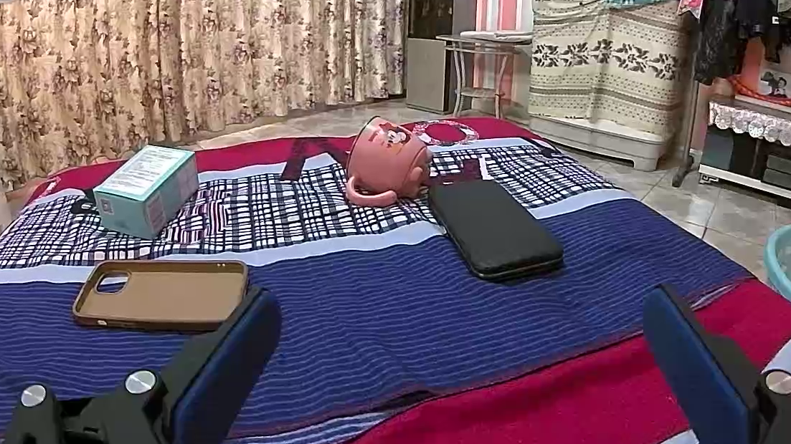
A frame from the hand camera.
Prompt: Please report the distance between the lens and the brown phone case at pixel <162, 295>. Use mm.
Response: 275 mm.

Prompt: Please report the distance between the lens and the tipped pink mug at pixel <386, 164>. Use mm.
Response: 438 mm.

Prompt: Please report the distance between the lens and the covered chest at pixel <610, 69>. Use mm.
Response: 2020 mm.

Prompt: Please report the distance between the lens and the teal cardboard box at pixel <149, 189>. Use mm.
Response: 343 mm.

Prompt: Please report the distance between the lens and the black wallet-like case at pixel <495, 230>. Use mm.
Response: 379 mm.

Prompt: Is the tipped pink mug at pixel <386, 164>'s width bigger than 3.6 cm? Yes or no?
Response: Yes.

